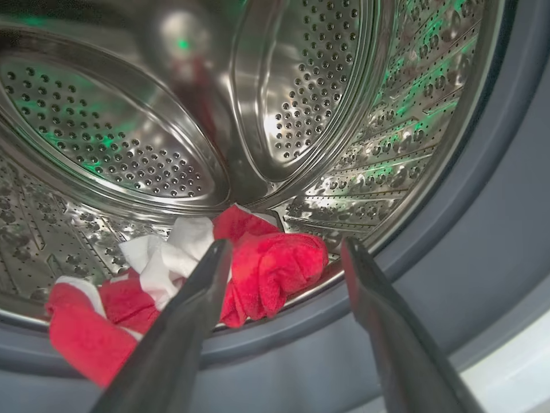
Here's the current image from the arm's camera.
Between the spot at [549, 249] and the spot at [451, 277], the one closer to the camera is the spot at [549, 249].
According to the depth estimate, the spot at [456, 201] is 7 in from the camera.
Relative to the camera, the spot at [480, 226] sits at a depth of 6 in.
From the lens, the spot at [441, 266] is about 7 in away.
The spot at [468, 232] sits 6 in from the camera.
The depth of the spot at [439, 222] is 7 in.
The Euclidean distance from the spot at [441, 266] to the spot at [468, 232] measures 1 in.
